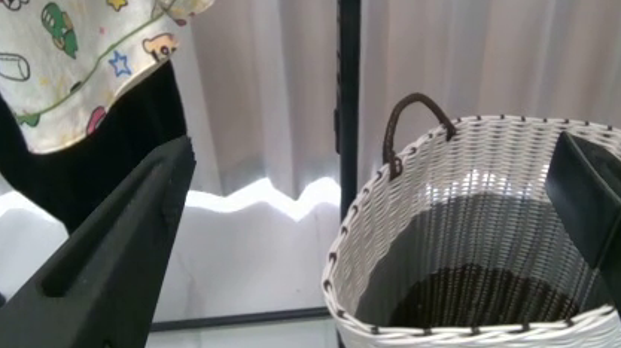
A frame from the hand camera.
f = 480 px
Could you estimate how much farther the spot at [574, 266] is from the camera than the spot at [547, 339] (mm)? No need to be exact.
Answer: 380mm
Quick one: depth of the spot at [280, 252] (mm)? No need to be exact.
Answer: 1101mm
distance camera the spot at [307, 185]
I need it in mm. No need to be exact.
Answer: 1288mm
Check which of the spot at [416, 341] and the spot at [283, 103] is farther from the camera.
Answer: the spot at [283, 103]
